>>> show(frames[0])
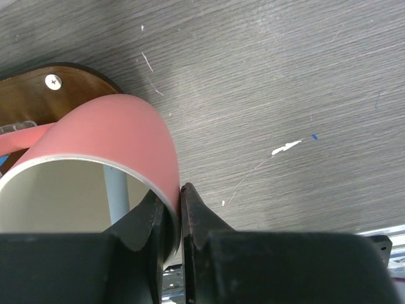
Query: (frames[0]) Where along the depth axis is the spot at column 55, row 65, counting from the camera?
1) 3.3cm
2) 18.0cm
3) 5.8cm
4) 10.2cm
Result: 2)
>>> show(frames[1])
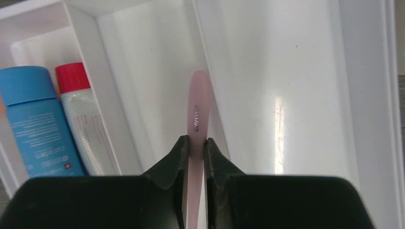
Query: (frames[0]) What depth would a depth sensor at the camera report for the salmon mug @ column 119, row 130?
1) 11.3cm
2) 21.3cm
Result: 1)
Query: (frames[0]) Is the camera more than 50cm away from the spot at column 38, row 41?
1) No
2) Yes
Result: 1)
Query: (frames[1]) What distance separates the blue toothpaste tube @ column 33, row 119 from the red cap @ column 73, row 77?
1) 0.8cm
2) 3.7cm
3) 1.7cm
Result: 2)
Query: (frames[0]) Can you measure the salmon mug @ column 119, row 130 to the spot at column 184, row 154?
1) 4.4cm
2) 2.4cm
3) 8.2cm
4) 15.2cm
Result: 4)
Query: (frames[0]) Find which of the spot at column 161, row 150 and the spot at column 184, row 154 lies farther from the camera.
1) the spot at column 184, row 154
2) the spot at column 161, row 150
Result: 1)
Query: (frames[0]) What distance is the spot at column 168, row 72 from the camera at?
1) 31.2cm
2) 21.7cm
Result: 2)
